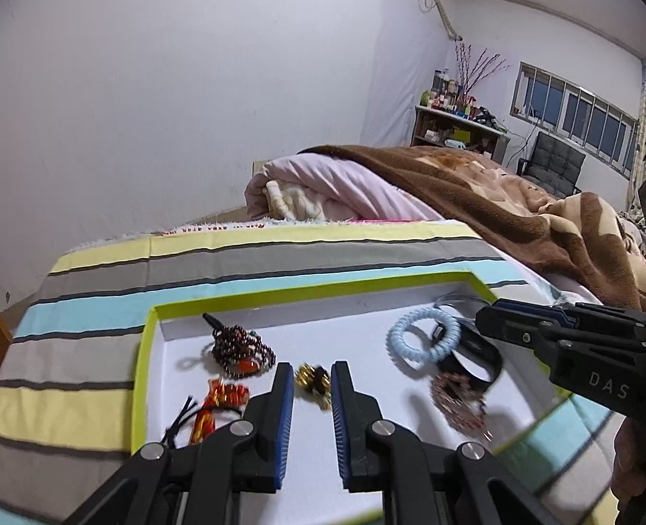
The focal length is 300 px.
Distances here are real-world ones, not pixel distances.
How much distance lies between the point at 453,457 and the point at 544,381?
0.616 ft

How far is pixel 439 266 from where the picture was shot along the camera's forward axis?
12.52 inches

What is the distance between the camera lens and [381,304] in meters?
0.243

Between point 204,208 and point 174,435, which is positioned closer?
point 174,435

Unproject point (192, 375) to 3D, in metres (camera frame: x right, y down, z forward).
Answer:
(-0.086, 0.073, 0.169)

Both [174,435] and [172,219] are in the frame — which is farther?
[172,219]

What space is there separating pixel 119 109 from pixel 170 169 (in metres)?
0.348

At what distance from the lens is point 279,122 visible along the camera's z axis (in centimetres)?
131.3

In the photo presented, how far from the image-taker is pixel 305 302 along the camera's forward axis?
0.217 metres

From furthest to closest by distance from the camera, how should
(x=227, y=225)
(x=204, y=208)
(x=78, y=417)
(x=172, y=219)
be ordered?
(x=204, y=208), (x=172, y=219), (x=227, y=225), (x=78, y=417)

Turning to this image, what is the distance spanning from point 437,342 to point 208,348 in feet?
0.551

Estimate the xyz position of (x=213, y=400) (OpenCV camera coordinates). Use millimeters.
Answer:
(-63, 78, 147)

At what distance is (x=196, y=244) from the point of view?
29.8 centimetres

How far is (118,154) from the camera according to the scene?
0.842m

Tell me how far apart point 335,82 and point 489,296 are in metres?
1.565

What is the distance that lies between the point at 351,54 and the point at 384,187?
4.381ft

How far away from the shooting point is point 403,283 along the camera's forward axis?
9.54 inches

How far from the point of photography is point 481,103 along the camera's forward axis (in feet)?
6.607

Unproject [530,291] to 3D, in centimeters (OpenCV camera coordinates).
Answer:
(26.7, 2.9, 30.9)

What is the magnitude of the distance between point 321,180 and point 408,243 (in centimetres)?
29.3

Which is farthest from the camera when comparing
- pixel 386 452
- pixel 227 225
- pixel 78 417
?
pixel 227 225

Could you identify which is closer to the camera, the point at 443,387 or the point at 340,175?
the point at 443,387

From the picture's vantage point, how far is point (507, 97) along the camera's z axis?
1.845m
